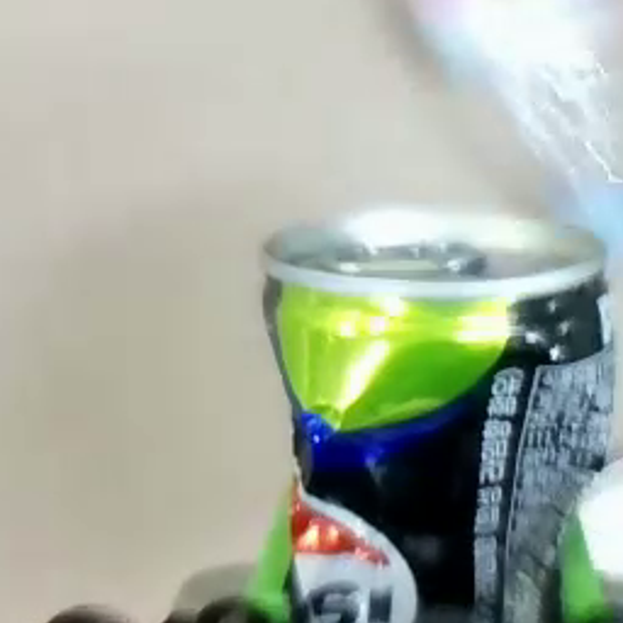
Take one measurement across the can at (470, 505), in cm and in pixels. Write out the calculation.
Physical size: about 4.0 cm
Edge pixels: (291, 523), (575, 496)
Size in pixels = sqrt((575 - 291)^2 + (523 - 496)^2) = 285 px
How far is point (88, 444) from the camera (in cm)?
31.5
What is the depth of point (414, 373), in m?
0.11
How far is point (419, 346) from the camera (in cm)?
11.0
